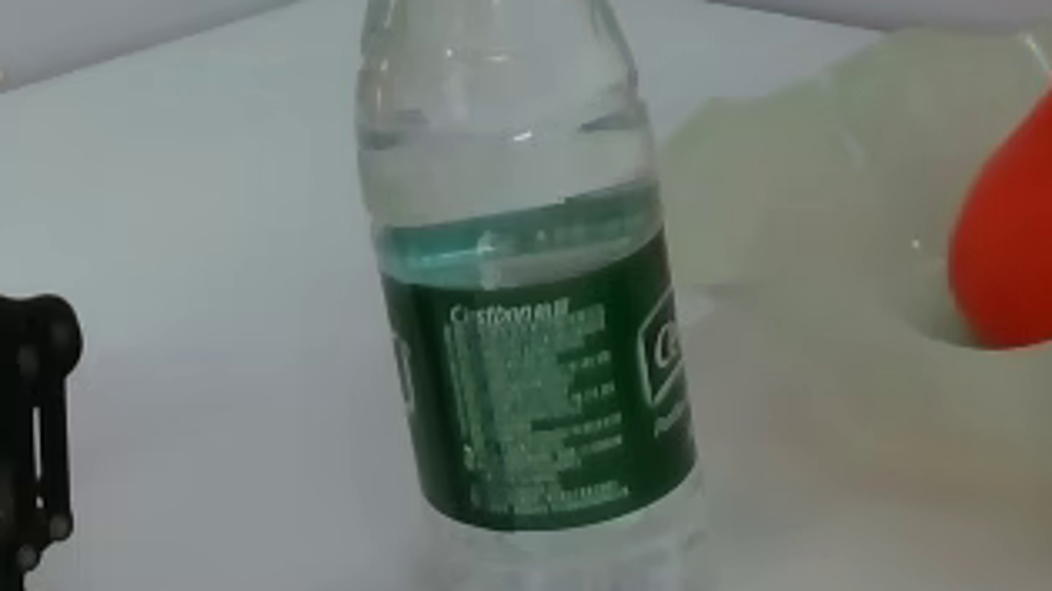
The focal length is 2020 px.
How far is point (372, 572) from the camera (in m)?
0.46
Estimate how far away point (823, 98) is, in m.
0.56
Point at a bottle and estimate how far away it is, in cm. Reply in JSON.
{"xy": [505, 128], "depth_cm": 39.2}
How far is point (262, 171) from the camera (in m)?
0.77
